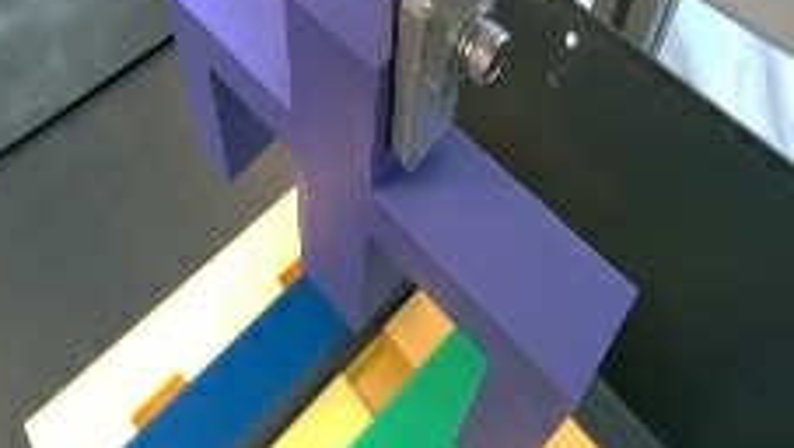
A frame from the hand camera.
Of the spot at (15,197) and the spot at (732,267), the spot at (15,197) is lower.
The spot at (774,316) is 9.5 centimeters above the tabletop.
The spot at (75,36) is 3.1 centimeters above the tabletop.
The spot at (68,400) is 5.3 centimeters above the tabletop.
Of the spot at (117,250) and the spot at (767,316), the spot at (767,316) is higher.
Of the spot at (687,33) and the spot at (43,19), the spot at (43,19) is lower.
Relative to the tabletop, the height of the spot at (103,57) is 1.6 centimeters.
